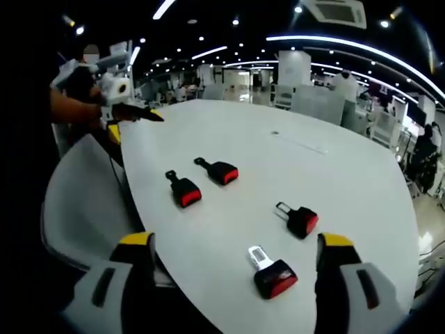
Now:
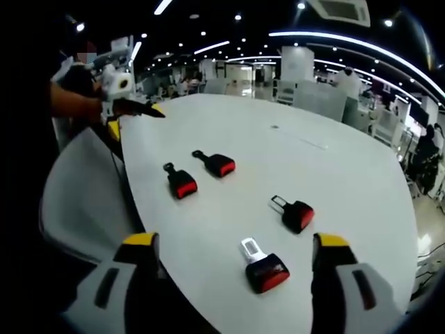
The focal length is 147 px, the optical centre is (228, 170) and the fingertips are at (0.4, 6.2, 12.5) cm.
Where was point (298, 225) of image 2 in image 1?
[303, 230]
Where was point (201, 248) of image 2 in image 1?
[208, 256]
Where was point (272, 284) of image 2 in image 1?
[280, 289]
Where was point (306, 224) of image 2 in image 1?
[311, 229]
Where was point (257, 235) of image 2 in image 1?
[263, 242]
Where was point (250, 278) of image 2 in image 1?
[259, 285]
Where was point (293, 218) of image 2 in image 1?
[298, 224]
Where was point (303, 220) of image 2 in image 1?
[308, 226]
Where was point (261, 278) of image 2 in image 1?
[270, 284]
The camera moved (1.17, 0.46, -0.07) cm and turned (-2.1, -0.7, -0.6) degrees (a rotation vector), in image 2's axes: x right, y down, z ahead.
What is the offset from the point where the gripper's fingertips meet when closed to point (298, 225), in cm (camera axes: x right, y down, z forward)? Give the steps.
Same point in image 1: (303, 230)
Lens distortion: too large to triangulate
Estimated depth ≈ 21.0 cm
Right of the camera ≈ 11.6 cm
Down from the camera ≈ 9.0 cm
Offset = (right, down, depth) − fingertips = (11.6, 9.0, 21.0) − (0.4, 6.2, 12.5) = (11.2, 2.8, 8.5) cm
Would closing now pinch that exact spot? no
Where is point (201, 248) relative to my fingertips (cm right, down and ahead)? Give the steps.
Same point in image 1: (208, 256)
Lens distortion: too large to triangulate
Estimated depth ≈ 20.9 cm
Right of the camera ≈ -4.2 cm
Down from the camera ≈ 12.4 cm
Offset = (right, down, depth) − fingertips = (-4.2, 12.4, 20.9) − (0.4, 6.2, 12.5) = (-4.6, 6.2, 8.4) cm
Would closing now pinch that exact spot? no
